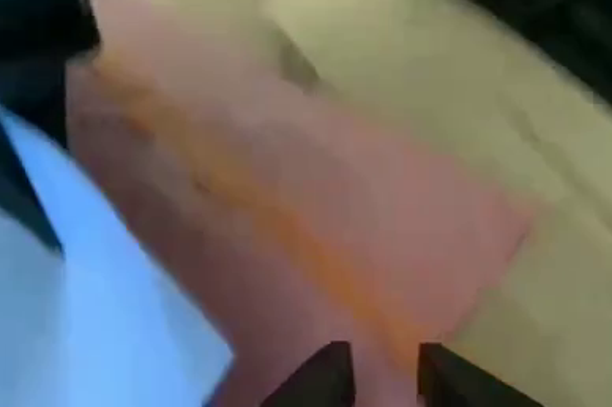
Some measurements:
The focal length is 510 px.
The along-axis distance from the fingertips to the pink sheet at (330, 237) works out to five centimetres.
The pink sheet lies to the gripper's left.
